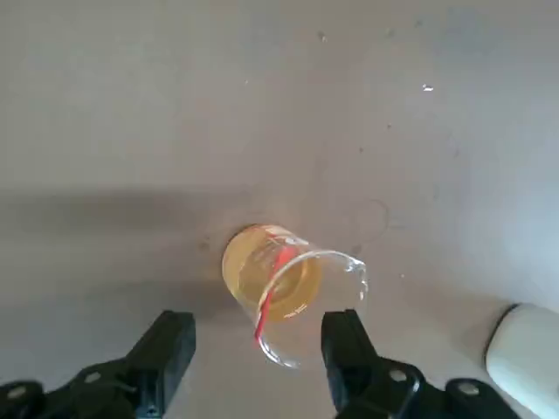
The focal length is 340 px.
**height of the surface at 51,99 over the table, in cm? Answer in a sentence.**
The surface at 51,99 is 0.0 cm above the table.

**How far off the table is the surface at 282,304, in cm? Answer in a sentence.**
Relative to the table, the height of the surface at 282,304 is 3.7 cm.

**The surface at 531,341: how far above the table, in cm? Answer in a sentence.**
Measured up from the table, the surface at 531,341 is at 4.3 cm.

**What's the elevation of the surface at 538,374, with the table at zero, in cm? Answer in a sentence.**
Measured up from the table, the surface at 538,374 is at 6.4 cm.

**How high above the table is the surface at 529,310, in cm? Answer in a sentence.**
The surface at 529,310 is 1.7 cm above the table.

